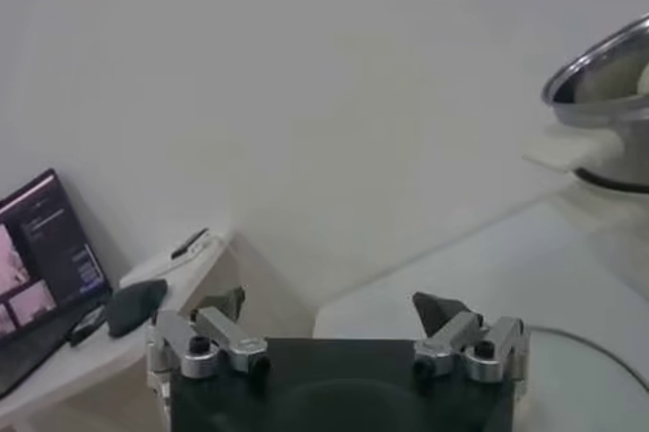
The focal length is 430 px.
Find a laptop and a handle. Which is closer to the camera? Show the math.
Laptop: pixel (17, 271), depth ≈ 80.5 cm
Handle: pixel (566, 149), depth ≈ 33.1 cm
Compare the depths: 33.1 < 80.5
Closer to the camera: handle
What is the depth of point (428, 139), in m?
0.677
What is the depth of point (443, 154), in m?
0.681
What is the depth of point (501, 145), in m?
0.666
